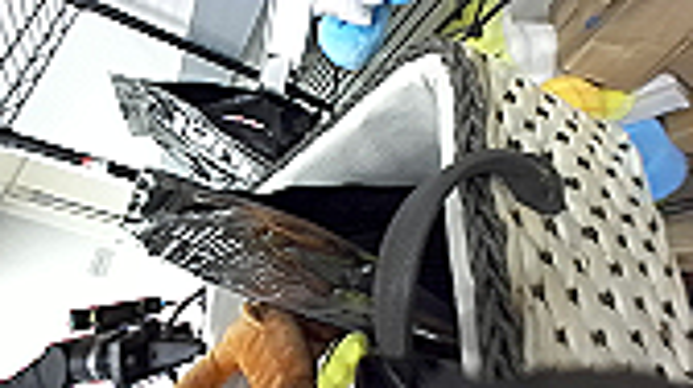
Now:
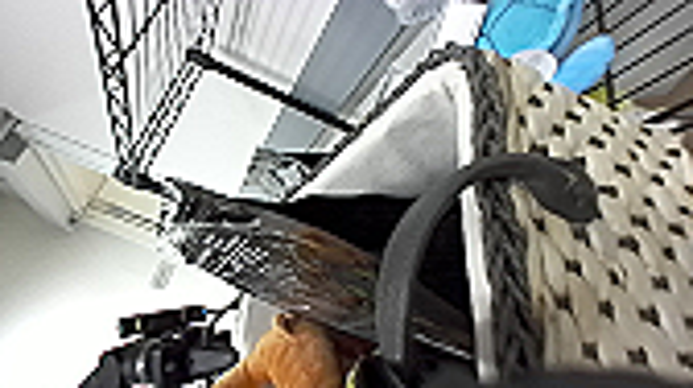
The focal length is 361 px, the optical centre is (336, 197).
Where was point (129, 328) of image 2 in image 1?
[82, 320]
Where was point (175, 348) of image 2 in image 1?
[135, 340]
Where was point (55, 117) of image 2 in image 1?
out of view
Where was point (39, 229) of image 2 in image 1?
out of view
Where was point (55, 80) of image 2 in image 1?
out of view
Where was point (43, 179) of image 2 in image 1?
out of view
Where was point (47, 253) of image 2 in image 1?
out of view
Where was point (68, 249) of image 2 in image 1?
out of view
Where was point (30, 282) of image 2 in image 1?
out of view
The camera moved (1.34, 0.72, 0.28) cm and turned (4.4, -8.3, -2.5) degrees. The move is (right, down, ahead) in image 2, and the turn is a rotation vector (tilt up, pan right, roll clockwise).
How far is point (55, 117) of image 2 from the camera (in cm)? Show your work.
Match in image 1: out of view, so can't triangulate
Estimated depth ≈ 130.8 cm
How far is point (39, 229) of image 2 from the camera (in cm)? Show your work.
Match in image 1: out of view, so can't triangulate
Estimated depth ≈ 230.1 cm
